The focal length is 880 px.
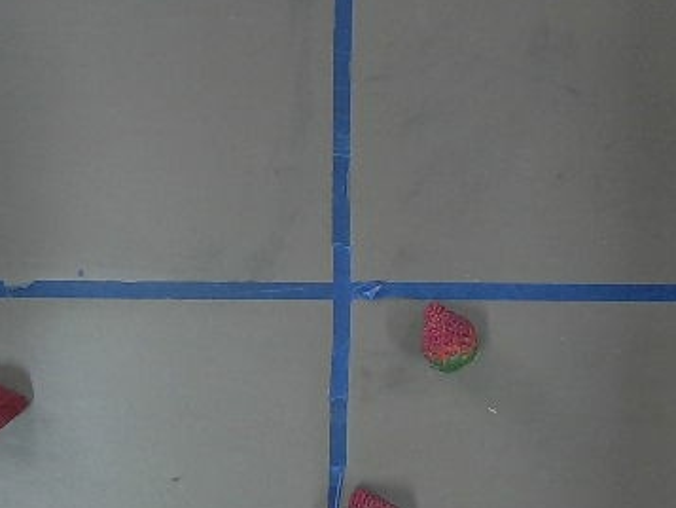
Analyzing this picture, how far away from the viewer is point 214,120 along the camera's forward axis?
49.1 centimetres

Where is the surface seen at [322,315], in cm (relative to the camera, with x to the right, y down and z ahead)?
(-0.9, 3.5, 49.8)

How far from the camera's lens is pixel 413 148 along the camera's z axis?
49.7 centimetres

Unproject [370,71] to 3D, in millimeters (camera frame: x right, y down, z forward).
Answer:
(18, -102, 494)

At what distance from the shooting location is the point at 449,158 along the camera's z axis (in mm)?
498

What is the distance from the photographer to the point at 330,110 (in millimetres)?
494

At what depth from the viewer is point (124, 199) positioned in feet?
1.61

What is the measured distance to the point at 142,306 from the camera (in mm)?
493

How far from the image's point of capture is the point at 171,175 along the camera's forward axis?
1.611ft

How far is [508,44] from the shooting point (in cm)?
49.7

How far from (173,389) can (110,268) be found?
77mm

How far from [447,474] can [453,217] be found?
0.487ft

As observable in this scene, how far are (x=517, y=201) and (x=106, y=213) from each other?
231 mm

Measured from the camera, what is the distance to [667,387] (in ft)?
1.67

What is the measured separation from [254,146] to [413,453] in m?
0.20

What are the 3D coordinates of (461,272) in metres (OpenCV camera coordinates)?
(0.070, 0.010, 0.501)

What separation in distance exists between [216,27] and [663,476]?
1.186ft

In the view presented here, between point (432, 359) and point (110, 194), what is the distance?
20.1 centimetres
